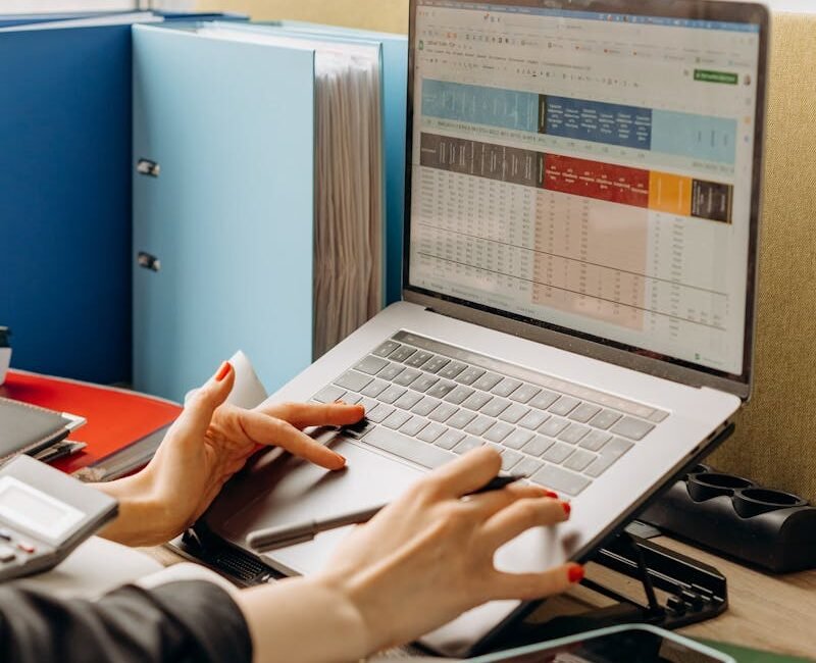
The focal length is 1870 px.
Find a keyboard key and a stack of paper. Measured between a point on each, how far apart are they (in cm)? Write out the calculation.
Keyboard key: pixel (407, 448), depth ~ 132.7 cm
Stack of paper: pixel (341, 179), depth ~ 155.0 cm
Difference across the image ~ 21.7 cm
Depth difference = 155.0 - 132.7 = 22.3 cm
Total distance = sqrt(difference across the image**2 + depth difference**2) = sqrt(21.7**2 + 22.3**2) = 31.1 cm
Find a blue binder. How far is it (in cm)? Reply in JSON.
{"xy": [234, 201], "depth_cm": 163.4}
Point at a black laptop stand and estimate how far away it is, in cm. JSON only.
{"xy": [616, 555], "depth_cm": 135.3}
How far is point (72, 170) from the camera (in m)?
1.77
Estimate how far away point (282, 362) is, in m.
1.60
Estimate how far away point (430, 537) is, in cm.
115.6
